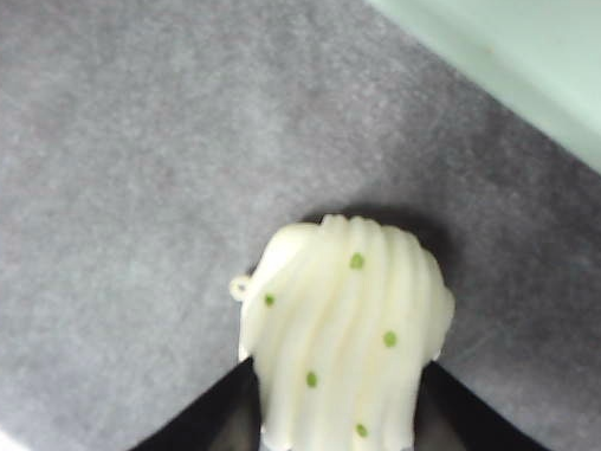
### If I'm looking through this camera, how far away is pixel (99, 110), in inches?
around 5.5 inches

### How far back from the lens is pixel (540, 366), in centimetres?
around 12.9 centimetres

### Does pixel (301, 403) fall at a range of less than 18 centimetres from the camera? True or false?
true

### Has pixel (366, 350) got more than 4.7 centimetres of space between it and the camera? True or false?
true

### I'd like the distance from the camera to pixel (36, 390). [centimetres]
around 15.2 centimetres

